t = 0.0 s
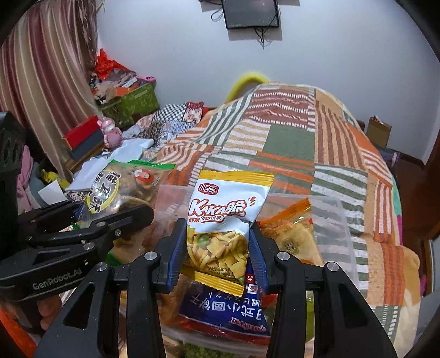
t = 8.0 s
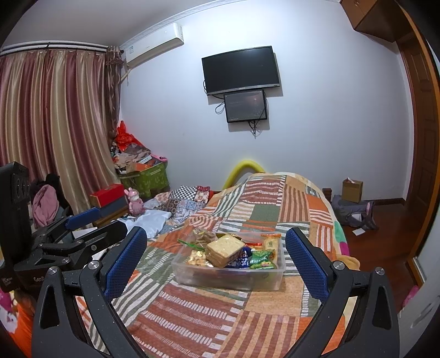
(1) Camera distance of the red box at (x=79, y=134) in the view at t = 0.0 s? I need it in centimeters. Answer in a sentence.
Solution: The distance between the lens and the red box at (x=79, y=134) in the view at t = 0.0 s is 77.9 cm.
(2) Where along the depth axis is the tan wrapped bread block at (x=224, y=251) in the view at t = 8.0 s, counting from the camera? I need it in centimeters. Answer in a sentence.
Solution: From where the picture was taken, the tan wrapped bread block at (x=224, y=251) in the view at t = 8.0 s is about 33.2 cm away.
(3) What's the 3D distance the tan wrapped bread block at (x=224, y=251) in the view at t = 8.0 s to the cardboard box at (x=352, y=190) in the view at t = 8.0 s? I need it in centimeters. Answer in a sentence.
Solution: distance from the tan wrapped bread block at (x=224, y=251) in the view at t = 8.0 s to the cardboard box at (x=352, y=190) in the view at t = 8.0 s is roughly 145.5 cm
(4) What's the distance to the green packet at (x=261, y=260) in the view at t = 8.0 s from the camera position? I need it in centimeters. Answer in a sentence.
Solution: The depth at the green packet at (x=261, y=260) in the view at t = 8.0 s is 33.0 cm.
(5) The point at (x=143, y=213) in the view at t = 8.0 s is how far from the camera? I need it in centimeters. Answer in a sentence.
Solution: The point at (x=143, y=213) in the view at t = 8.0 s is at a depth of 114.0 cm.
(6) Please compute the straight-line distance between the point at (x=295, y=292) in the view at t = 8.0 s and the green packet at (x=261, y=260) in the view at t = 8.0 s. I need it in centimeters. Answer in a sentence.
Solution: The actual distance between the point at (x=295, y=292) in the view at t = 8.0 s and the green packet at (x=261, y=260) in the view at t = 8.0 s is close to 11.8 cm.
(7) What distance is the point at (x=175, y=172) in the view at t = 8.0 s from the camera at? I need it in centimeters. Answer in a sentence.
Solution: The point at (x=175, y=172) in the view at t = 8.0 s has a depth from the camera of 207.4 cm.
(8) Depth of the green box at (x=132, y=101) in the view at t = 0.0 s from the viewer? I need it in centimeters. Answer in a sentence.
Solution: The green box at (x=132, y=101) in the view at t = 0.0 s appears at a camera distance of 126.3 cm.
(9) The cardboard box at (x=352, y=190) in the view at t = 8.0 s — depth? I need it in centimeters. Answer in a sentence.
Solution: The camera sees the cardboard box at (x=352, y=190) in the view at t = 8.0 s at a depth of 114.7 cm.
